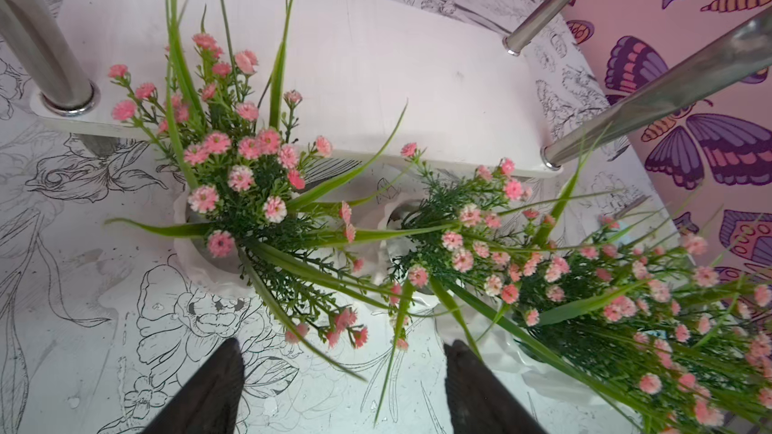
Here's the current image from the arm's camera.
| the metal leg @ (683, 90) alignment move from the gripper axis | right 11.2 in, up 1.5 in |
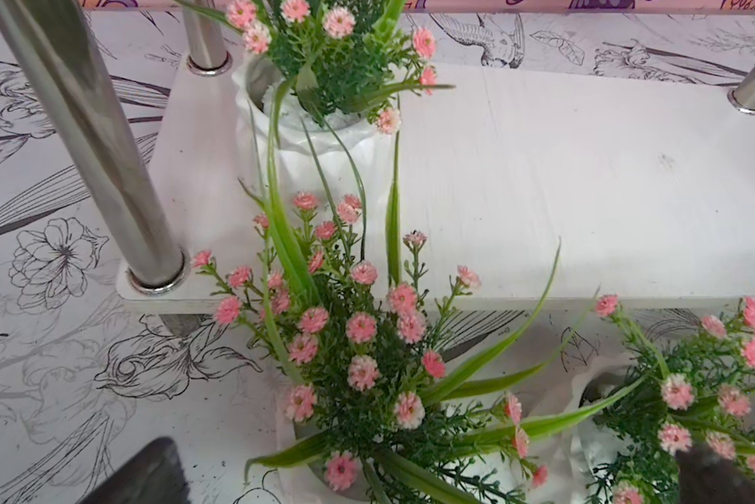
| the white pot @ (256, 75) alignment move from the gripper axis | left 3.5 in, up 0.8 in |
